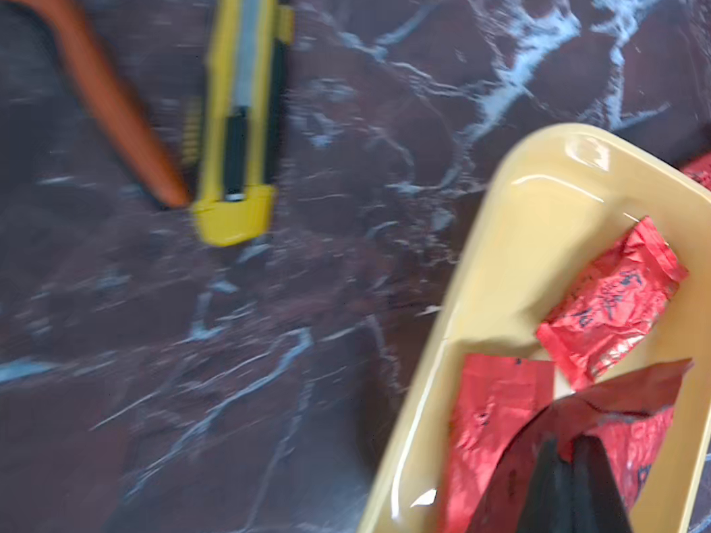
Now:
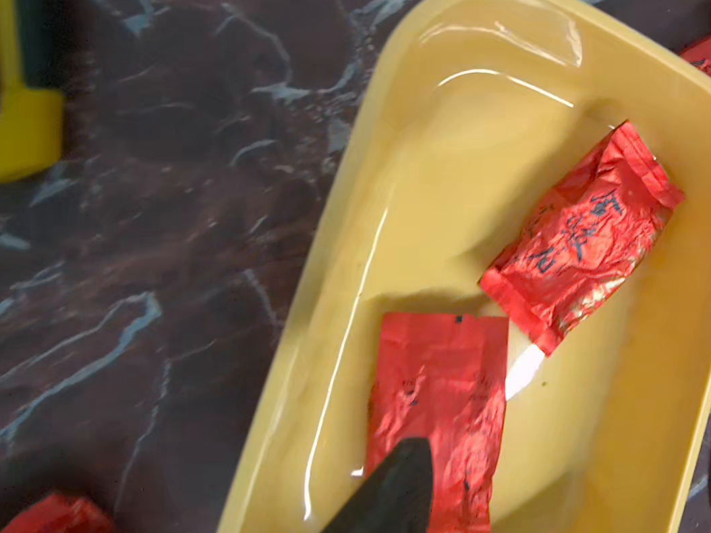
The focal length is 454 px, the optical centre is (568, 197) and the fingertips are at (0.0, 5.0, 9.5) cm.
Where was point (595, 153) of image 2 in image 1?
[622, 238]
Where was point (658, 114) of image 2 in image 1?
[668, 211]
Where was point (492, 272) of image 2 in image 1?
[544, 326]
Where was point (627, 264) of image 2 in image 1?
[645, 324]
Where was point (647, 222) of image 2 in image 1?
[661, 292]
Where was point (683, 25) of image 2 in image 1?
[686, 143]
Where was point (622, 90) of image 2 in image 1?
[641, 192]
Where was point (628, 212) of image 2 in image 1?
[646, 284]
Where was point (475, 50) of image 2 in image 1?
[538, 163]
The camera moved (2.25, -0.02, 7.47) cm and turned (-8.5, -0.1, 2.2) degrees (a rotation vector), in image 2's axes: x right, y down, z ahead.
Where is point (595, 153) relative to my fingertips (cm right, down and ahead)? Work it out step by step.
In image 1: (622, 238)
Lens distortion: small
With the camera's turn undone = (622, 238) rotated by (8.5, 0.1, -2.2) degrees = (623, 168)
Disparity in x = 623 − 595 = 28 px
Pixels from centre = 623 − 568 = 55 px
Depth = (focal length × move right − pixels from centre × move ahead) / disparity = (454 × 2.25 − 55 × 7.47) / 28 = (1021.5 − 410.85) / 28 = 610.65 / 28 = 21.8 cm
Right of the camera = (x − centre x) × depth / focal length = (595 − 568) × 21.8 / 454 = 1.3 cm
Down from the camera = (y − centre y) × depth / focal length = (153 − 197) × 21.8 / 454 = -2.1 cm
Offset = (right, down, depth) − fingertips = (1.3, -2.1, 21.8) − (0.0, 5.0, 9.5) = (1.3, -7.1, 12.3) cm
If I closed now, would that point be between the fingertips? no
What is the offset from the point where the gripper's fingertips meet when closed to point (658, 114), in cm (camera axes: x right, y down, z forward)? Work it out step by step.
In image 1: (668, 211)
Lens distortion: small, but non-square pixels can throw off triangulation
Estimated depth ≈ 21.0 cm
Right of the camera ≈ 4.2 cm
Down from the camera ≈ -3.6 cm
Offset = (right, down, depth) − fingertips = (4.2, -3.6, 21.0) − (0.0, 5.0, 9.5) = (4.2, -8.6, 11.5) cm
If I closed now, would that point be between the fingertips? no
